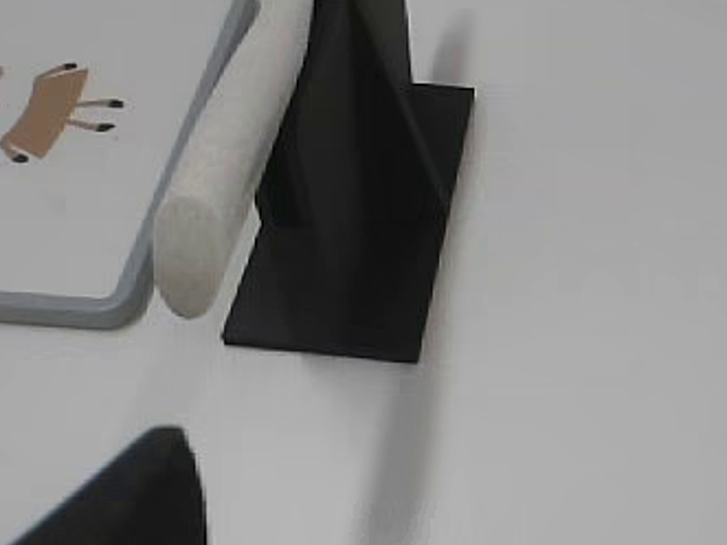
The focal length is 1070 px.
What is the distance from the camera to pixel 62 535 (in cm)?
9.6

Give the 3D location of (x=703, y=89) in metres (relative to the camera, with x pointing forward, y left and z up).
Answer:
(0.489, -0.158, 0.086)

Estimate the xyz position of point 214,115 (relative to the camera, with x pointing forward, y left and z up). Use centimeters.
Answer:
(29.2, 3.9, 4.1)

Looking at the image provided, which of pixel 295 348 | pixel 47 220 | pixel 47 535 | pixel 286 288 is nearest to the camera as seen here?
pixel 47 535

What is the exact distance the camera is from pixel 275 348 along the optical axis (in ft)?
1.381

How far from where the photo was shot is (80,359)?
0.430 m

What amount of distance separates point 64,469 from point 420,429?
12.7cm

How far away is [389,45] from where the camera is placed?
0.447m

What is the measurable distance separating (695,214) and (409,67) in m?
0.149

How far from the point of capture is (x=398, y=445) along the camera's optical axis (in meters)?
0.389

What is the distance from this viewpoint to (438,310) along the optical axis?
0.425 meters

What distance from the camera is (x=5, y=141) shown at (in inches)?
19.77

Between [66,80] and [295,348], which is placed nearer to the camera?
[295,348]

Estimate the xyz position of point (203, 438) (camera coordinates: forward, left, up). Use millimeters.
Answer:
(401, 58, -60)

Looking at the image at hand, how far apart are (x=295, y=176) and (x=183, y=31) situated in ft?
0.744

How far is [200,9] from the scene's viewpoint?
1.807ft

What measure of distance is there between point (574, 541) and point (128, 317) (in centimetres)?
19.5

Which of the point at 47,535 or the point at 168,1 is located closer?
the point at 47,535

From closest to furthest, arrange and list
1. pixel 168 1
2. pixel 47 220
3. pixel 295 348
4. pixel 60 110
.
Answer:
1. pixel 295 348
2. pixel 47 220
3. pixel 60 110
4. pixel 168 1

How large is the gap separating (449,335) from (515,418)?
4.5cm

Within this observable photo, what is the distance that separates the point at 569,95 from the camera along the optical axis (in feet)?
1.623

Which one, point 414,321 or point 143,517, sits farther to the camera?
point 414,321

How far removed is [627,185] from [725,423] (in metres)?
0.122
